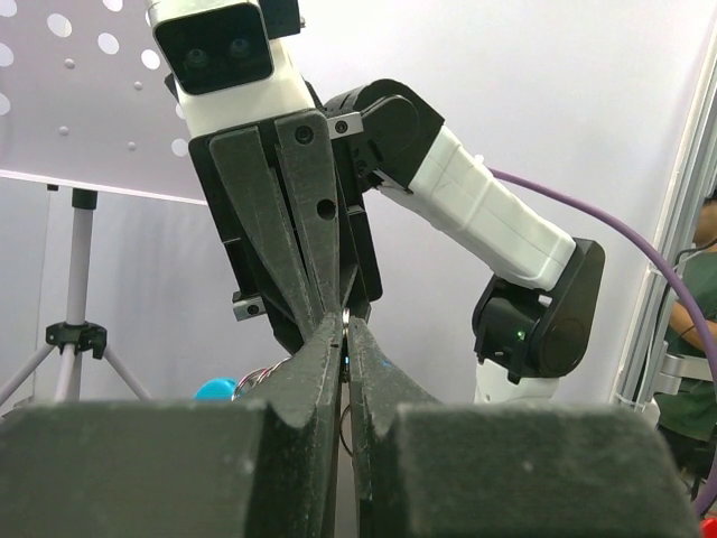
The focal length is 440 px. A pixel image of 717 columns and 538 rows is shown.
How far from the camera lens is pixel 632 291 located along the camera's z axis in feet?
2.307

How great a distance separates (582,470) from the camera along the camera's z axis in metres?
0.031

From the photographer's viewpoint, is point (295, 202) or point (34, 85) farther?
point (34, 85)

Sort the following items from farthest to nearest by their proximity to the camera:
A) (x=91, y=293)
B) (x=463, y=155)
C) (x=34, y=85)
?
(x=91, y=293) > (x=34, y=85) > (x=463, y=155)

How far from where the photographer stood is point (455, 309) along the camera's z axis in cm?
72.5

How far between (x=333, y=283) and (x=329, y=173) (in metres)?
0.046

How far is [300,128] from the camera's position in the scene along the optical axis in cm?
18.2

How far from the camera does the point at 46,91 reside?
41.7 cm

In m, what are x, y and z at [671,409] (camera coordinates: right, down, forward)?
(0.959, 0.408, 1.292)

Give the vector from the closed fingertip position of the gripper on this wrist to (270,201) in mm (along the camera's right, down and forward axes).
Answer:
(-31, -48, 32)

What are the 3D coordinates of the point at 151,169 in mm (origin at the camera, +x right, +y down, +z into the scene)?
(-224, -116, 492)

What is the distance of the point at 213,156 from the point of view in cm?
18.0

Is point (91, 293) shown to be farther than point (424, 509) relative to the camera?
Yes

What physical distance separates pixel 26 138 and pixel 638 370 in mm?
851

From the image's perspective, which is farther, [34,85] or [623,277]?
[623,277]

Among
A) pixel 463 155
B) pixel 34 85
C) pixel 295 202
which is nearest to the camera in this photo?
pixel 295 202

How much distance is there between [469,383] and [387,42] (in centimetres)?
57.0

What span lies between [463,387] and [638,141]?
47.3 centimetres

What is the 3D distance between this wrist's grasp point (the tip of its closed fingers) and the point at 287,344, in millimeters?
73

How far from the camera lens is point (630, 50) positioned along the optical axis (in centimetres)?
65.0

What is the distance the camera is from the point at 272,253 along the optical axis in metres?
0.180

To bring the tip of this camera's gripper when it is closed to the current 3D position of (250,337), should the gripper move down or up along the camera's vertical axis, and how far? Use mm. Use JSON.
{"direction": "down", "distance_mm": 95}

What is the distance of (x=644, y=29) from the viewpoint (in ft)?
2.116

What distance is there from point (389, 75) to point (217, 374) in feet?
1.910

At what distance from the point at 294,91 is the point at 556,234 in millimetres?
278

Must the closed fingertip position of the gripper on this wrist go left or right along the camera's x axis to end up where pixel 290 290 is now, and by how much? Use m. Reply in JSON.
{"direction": "left", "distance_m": 0.022}

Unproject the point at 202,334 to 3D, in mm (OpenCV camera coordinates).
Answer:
(-260, 109, 769)
